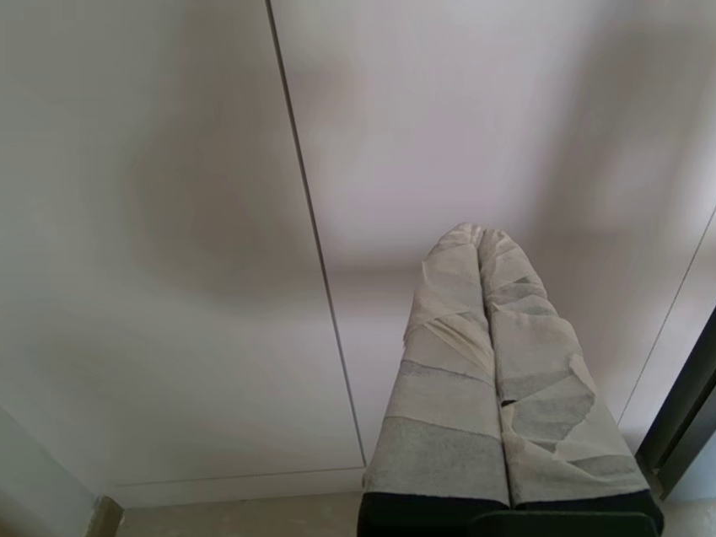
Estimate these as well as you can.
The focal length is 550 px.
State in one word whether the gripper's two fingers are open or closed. Closed
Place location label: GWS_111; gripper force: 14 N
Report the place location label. The place location label is GWS_111.
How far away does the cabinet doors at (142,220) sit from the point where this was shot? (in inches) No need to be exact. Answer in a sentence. The estimated depth of the cabinet doors at (142,220) from the camera is 24 inches.
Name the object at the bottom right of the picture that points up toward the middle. It is a gripper with two fingers wrapped in pale tape.
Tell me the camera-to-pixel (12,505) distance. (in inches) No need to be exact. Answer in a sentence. Pixel (12,505) is at a depth of 33 inches.
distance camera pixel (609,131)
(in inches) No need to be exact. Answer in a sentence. The z-distance from the camera to pixel (609,131) is 21 inches.
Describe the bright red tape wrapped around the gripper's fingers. The tape is off-white, not red.
